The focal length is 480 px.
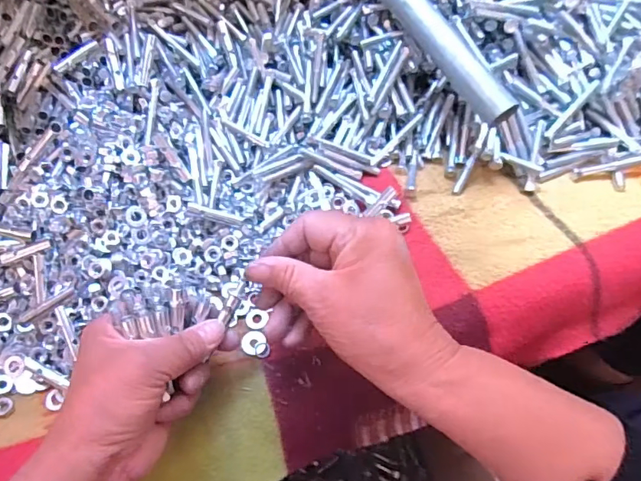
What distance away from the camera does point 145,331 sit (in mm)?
270

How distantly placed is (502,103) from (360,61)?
12.9 cm

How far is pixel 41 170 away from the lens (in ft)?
1.220

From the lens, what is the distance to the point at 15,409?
319 mm

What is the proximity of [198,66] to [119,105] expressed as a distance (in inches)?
3.20

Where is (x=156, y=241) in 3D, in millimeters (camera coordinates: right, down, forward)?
(-133, 1, 374)

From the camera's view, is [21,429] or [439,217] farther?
[439,217]

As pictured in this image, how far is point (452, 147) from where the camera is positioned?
1.478ft

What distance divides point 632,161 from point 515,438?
297 mm

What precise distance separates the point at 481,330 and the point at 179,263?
234mm

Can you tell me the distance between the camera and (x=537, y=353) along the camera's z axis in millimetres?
403

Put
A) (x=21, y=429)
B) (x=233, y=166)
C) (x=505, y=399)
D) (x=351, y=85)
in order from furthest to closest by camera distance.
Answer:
(x=351, y=85)
(x=233, y=166)
(x=21, y=429)
(x=505, y=399)

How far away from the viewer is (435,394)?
25.5cm

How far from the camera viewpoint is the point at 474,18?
0.452 metres

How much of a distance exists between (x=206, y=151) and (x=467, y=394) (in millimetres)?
272

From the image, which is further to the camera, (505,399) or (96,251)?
(96,251)

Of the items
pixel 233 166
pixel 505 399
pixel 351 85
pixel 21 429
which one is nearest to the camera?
pixel 505 399

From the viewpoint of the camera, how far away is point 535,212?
42.8 centimetres

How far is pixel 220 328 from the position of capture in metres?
0.293

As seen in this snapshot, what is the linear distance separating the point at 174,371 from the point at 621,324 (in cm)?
36.4

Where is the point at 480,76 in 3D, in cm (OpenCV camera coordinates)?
(11.3, -11.9, 39.4)

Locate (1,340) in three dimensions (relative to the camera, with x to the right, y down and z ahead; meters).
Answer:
(-0.251, 0.078, 0.338)

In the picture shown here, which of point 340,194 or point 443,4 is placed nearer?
point 340,194
